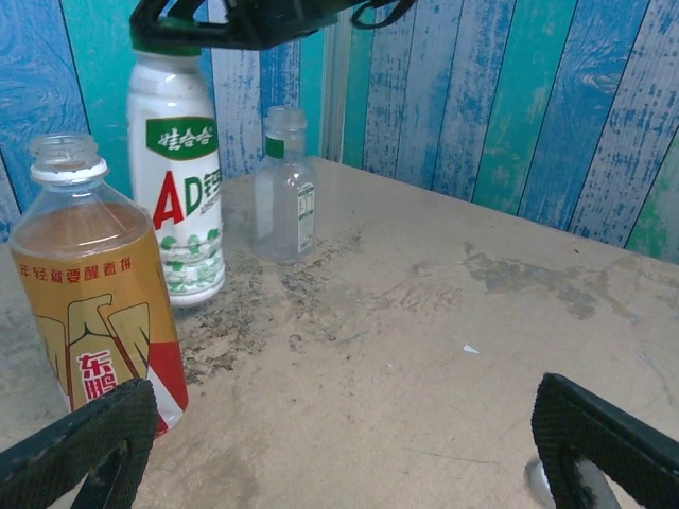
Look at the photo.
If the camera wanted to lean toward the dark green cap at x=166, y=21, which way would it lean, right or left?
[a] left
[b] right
[a]
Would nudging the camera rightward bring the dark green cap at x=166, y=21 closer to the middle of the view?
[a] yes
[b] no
[b]
